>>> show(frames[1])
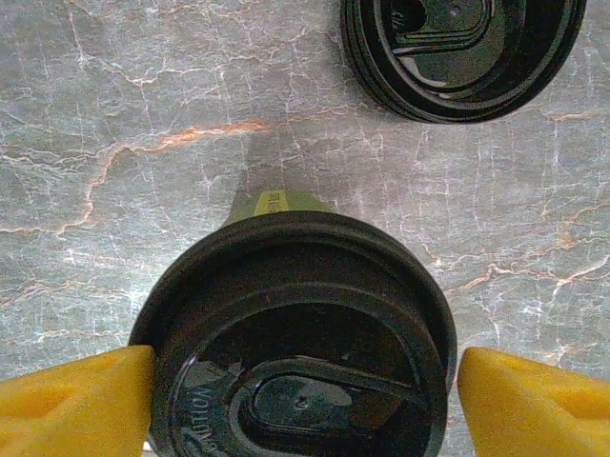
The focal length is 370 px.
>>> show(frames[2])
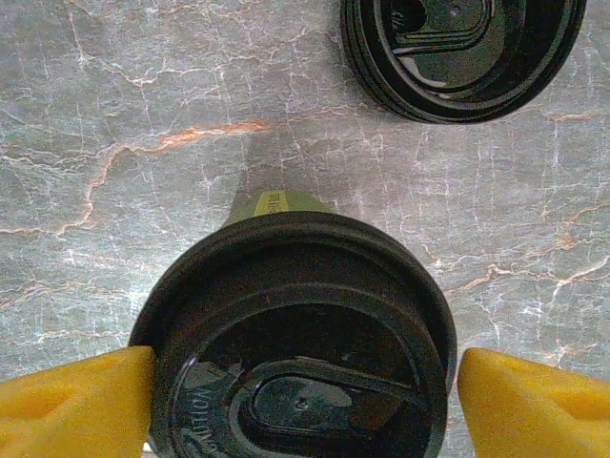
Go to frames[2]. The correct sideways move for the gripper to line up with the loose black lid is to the right.
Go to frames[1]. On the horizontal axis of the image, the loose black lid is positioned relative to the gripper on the right.
